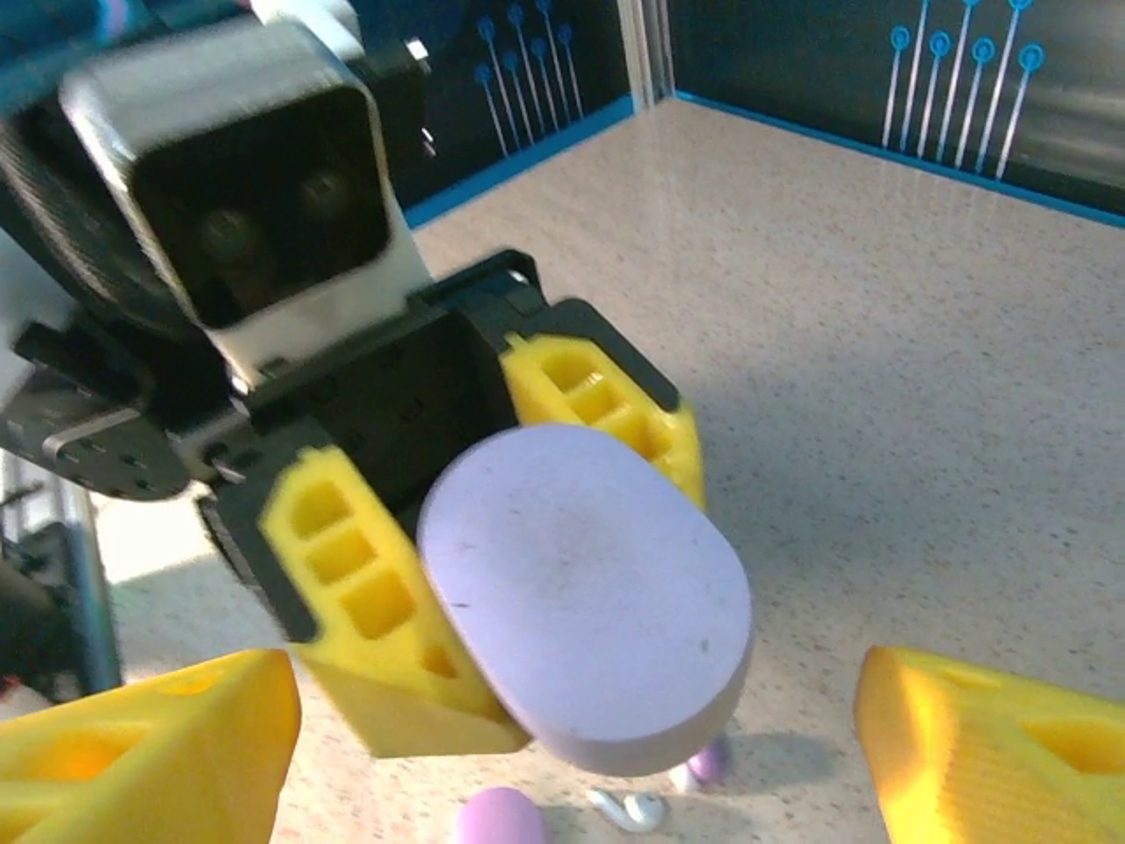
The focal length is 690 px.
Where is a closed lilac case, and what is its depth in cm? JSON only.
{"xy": [589, 598], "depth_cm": 10.0}
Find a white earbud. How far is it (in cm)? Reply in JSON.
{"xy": [624, 809], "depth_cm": 29.5}
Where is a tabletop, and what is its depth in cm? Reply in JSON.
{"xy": [914, 352], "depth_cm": 44.4}
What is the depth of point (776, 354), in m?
0.471
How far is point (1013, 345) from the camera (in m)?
0.431
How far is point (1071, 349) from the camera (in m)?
0.418
